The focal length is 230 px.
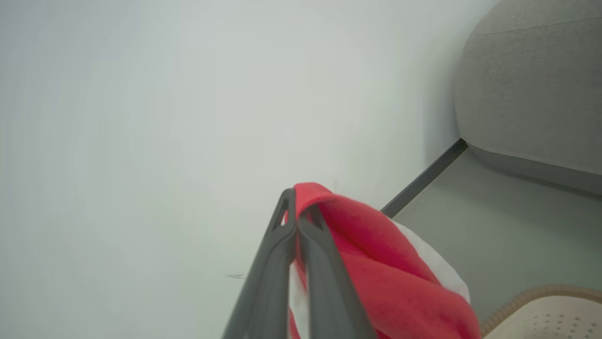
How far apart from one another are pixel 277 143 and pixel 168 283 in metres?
0.306

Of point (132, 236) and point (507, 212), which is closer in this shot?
point (132, 236)

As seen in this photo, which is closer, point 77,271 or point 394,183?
point 77,271

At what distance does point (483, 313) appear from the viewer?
0.361m

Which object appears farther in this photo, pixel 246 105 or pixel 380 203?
pixel 380 203

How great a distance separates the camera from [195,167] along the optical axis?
0.350 metres

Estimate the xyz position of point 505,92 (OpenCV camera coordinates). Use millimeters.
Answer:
(338, -117, 365)

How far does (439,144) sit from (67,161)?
71.0 centimetres

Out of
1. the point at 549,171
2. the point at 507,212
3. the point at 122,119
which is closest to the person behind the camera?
the point at 122,119

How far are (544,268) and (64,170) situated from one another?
0.743 m

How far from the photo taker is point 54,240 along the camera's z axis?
30.0cm

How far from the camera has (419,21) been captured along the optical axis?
43.0 centimetres

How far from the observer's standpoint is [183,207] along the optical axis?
1.185 ft

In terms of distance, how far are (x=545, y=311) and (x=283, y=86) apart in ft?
1.409

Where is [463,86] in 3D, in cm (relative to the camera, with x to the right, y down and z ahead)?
(31.6, -15.1, 43.6)

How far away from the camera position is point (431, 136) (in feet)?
1.792

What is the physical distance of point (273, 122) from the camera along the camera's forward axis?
1.240ft

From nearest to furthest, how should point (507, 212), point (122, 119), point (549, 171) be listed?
point (122, 119)
point (549, 171)
point (507, 212)

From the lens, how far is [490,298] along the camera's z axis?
372mm

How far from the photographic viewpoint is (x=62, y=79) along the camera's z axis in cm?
25.6

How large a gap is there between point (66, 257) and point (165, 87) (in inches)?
11.19

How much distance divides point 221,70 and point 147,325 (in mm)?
456

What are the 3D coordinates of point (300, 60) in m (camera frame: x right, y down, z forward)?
(0.000, -0.164, 0.365)
